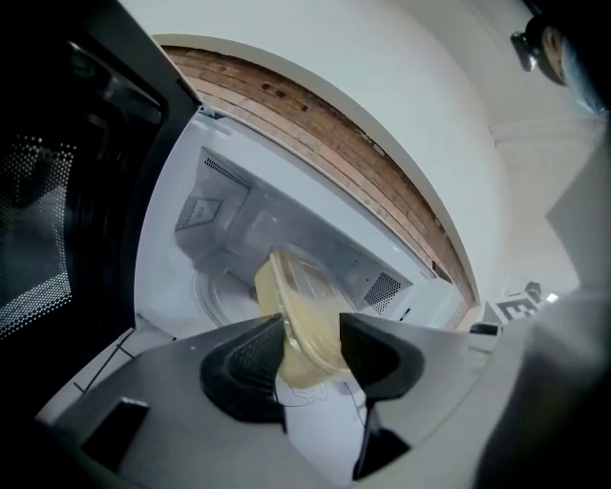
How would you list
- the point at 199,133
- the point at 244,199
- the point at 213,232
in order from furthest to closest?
the point at 244,199 → the point at 213,232 → the point at 199,133

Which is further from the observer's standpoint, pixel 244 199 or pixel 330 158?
pixel 330 158

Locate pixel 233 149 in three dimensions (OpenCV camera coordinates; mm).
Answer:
(-57, -73, 93)

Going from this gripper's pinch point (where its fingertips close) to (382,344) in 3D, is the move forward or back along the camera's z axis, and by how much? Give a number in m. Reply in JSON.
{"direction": "back", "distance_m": 0.056}

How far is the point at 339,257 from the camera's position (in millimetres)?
373

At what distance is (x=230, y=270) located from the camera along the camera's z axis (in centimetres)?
27.4

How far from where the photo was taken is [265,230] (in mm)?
386

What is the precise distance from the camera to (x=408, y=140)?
0.435 meters

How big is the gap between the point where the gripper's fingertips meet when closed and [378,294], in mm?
150

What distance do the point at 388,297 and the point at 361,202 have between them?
0.157 m

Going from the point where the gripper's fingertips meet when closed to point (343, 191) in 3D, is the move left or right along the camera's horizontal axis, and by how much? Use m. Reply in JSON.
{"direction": "right", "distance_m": 0.023}

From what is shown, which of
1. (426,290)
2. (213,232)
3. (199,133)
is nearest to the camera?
(199,133)

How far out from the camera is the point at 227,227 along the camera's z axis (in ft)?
1.095

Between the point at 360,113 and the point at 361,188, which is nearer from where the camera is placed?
the point at 360,113

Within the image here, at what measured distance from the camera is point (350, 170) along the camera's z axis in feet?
1.839

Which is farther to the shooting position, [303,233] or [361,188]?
[361,188]

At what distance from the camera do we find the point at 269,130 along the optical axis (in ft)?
1.518

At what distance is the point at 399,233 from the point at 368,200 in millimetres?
266

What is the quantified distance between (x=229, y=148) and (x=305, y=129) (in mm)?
551

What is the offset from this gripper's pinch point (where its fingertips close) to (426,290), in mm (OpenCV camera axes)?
(171, 18, 65)

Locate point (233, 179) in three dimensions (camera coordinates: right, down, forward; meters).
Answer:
(-0.114, -0.100, 0.198)

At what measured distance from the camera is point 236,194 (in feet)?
0.944

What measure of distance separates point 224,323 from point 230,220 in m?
0.252

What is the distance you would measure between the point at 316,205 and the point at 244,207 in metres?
0.290

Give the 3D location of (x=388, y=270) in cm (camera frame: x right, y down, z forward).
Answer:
(13.3, 4.5, 21.7)

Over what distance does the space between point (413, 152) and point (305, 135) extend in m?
0.447

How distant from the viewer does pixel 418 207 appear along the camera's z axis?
0.675 metres
